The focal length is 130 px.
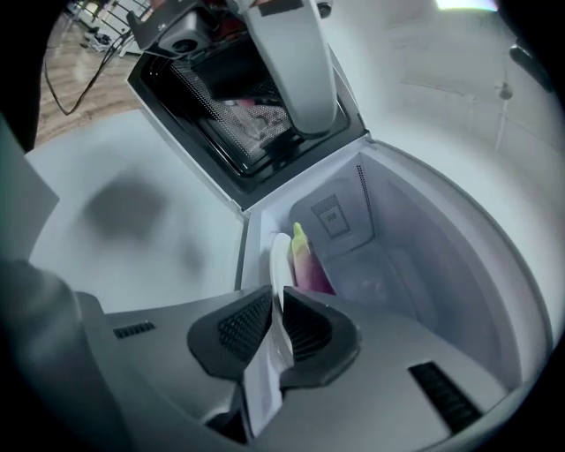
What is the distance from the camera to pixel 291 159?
0.615 ft

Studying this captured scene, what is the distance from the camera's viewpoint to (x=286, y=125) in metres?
0.17

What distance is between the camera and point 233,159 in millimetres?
196

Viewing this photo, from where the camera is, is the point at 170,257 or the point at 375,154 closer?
the point at 170,257

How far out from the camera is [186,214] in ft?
0.51

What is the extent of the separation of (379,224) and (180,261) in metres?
0.34

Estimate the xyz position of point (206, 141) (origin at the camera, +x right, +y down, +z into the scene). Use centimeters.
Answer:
(-11.6, -12.7, 17.5)

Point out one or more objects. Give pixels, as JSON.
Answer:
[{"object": "white plate", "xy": [279, 256]}]

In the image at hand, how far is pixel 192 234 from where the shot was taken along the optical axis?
15.2cm

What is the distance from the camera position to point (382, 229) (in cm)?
23.7

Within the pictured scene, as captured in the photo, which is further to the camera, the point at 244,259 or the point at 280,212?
the point at 280,212

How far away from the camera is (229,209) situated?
238 mm

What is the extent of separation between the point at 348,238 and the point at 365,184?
184 millimetres

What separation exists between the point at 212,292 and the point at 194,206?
0.12m

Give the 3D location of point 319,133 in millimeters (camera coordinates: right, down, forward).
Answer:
(23, -53, 70)

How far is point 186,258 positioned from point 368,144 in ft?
0.91

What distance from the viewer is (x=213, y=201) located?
0.21 meters

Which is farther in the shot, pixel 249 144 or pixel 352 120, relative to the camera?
pixel 249 144
